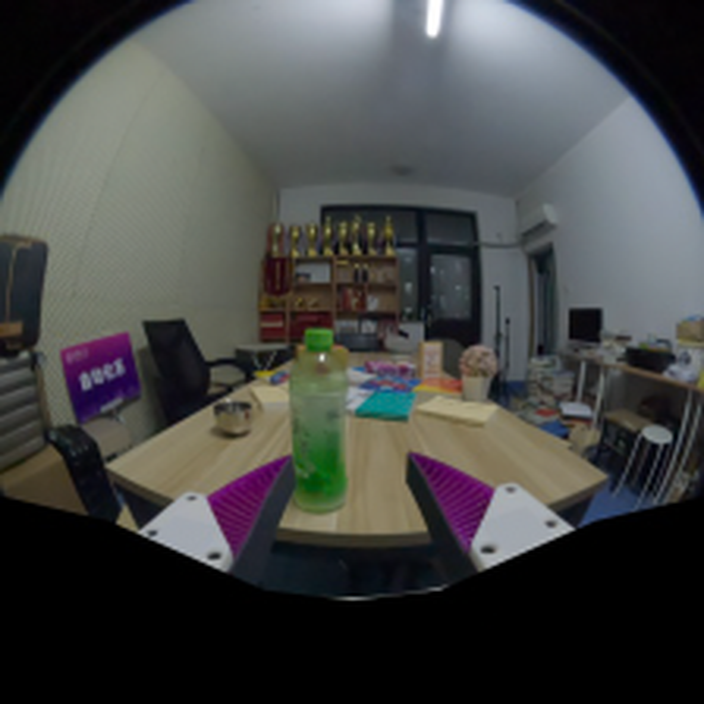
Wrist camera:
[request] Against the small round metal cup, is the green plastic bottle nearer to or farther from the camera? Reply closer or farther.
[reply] closer
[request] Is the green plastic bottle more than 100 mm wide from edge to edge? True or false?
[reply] false
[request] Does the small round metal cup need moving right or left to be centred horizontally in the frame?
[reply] right
